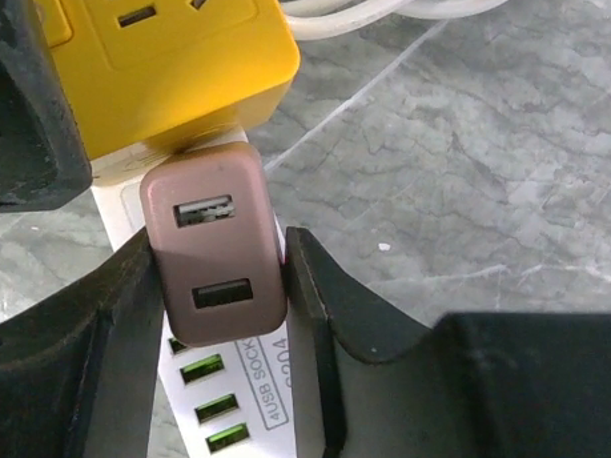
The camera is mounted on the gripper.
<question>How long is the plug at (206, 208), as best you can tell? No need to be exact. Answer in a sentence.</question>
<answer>The span of the plug at (206, 208) along its longest direction is 40 millimetres.</answer>
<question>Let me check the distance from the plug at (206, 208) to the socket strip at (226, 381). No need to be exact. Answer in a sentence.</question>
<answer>The real-world distance between the plug at (206, 208) and the socket strip at (226, 381) is approximately 75 millimetres.</answer>
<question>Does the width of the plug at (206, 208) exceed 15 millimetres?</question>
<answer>Yes.</answer>
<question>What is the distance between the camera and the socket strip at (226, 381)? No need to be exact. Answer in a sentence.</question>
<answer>The distance between the camera and the socket strip at (226, 381) comes out to 172 millimetres.</answer>
